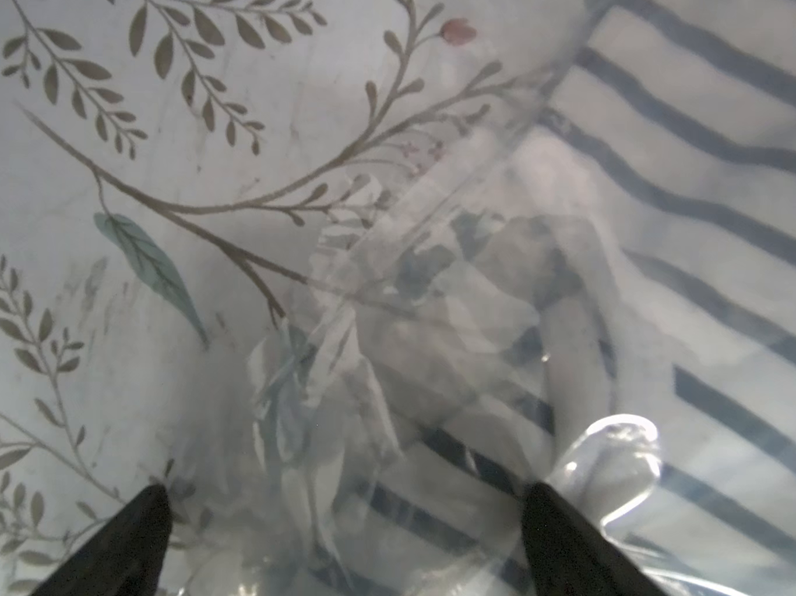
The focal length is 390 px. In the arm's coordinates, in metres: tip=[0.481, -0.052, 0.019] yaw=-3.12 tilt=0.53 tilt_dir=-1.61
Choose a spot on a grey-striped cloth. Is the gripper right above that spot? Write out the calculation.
Grey-striped cloth: at (665, 273)
Spot straight below the gripper: (344, 498)
Gap right in the picture ≈ 0.077 m
Gap up in the picture ≈ 0.052 m
Picture right, in the arm's axes = (cos(yaw), sin(yaw)) = (cos(-3.12), sin(-3.12)) = (-1.000, -0.022)
Picture up, in the arm's axes = (-sin(yaw), cos(yaw)) = (0.022, -1.000)
Move = gap right * picture right + gap up * picture up = 0.077 * (-1.000, -0.022) + 0.052 * (0.022, -1.000) = (-0.076, -0.054) m
Target = tip + move = (0.481, -0.052) + (-0.076, -0.054) = (0.405, -0.106) m
Length of the move = sqrt((-0.076)^2 + (-0.054)^2) = 0.093 m
Lined up (within 0.02 m)? 0.093 >= 0.02, so no
